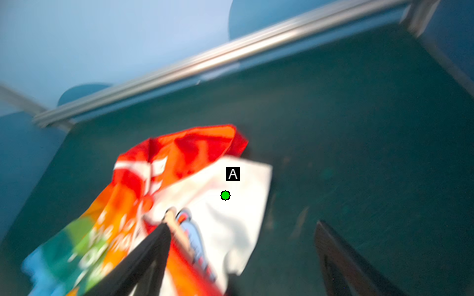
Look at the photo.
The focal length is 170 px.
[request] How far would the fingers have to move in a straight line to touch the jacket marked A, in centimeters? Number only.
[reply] 19.6
